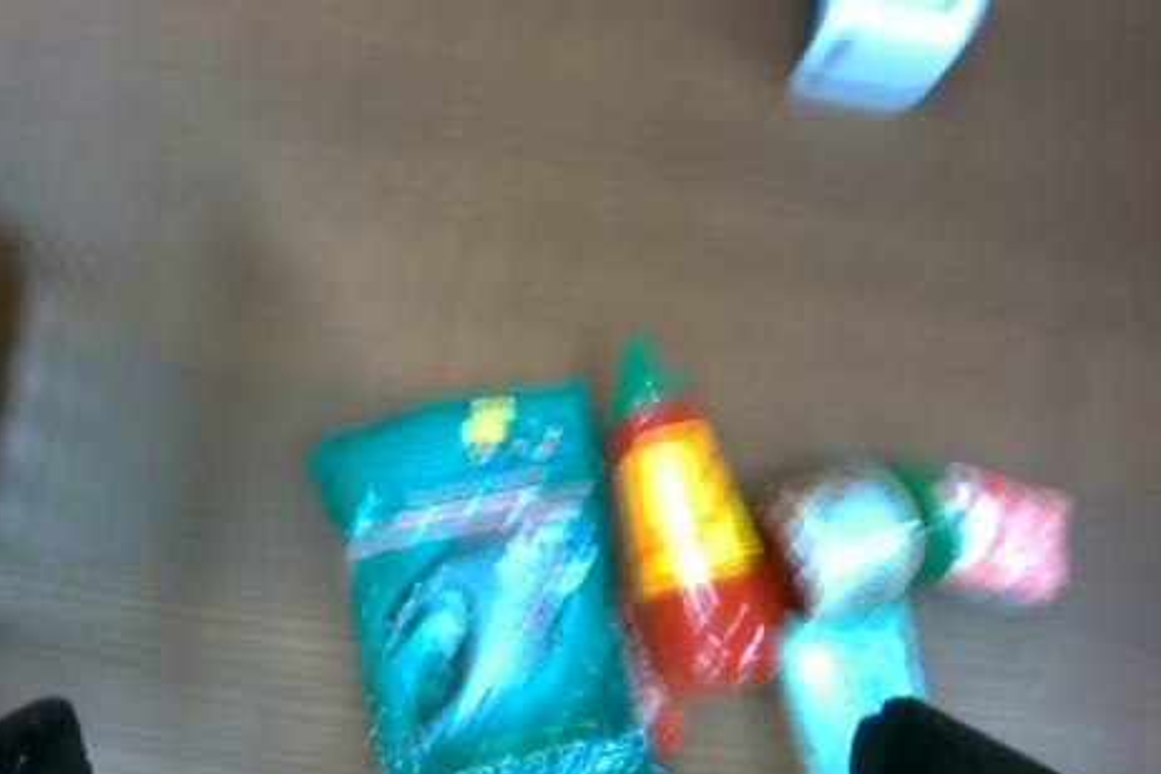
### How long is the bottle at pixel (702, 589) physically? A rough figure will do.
around 16 cm

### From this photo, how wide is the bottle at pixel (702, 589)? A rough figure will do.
Probably around 6 cm.

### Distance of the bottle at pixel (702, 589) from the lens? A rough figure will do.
Close to 38 cm.

